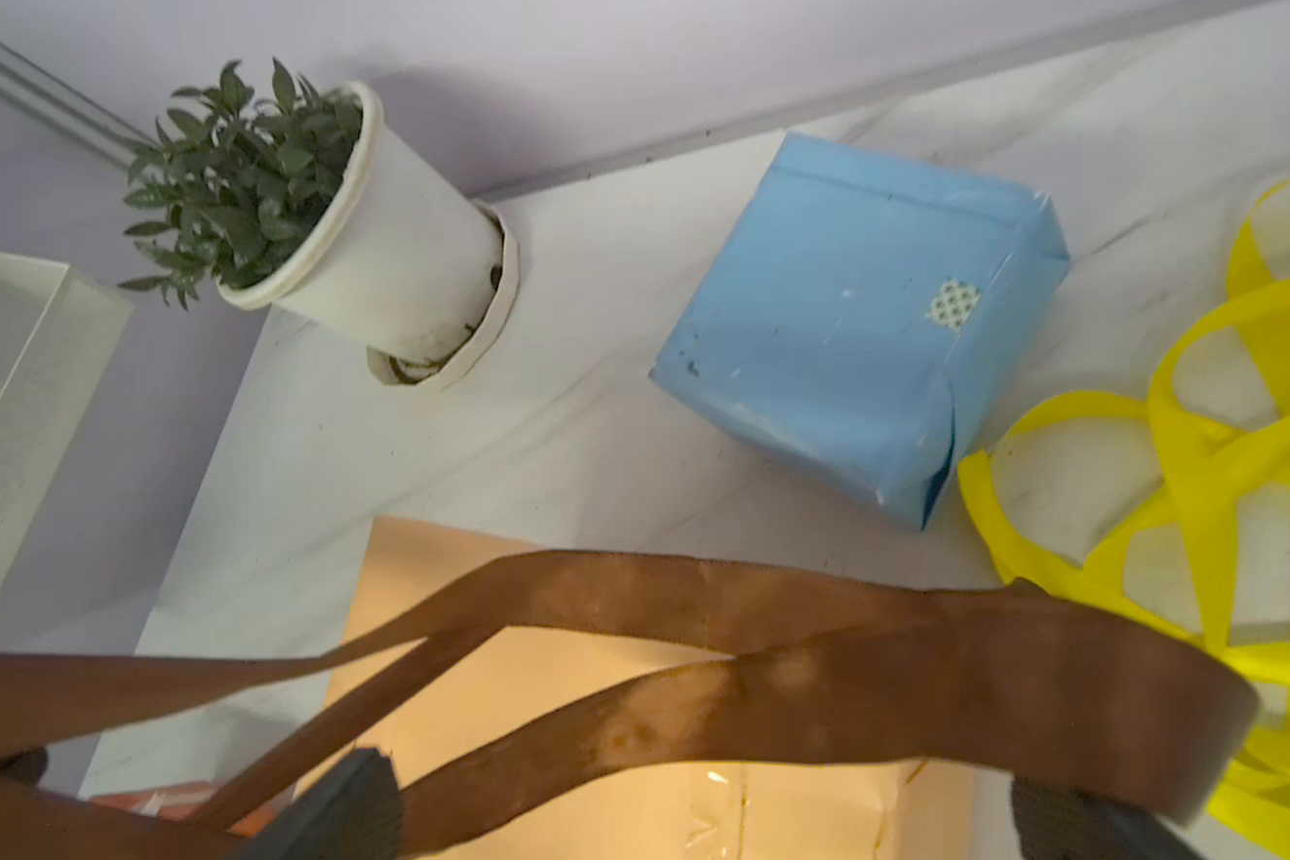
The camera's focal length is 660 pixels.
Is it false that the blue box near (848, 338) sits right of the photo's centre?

no

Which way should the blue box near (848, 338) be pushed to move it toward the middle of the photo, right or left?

left

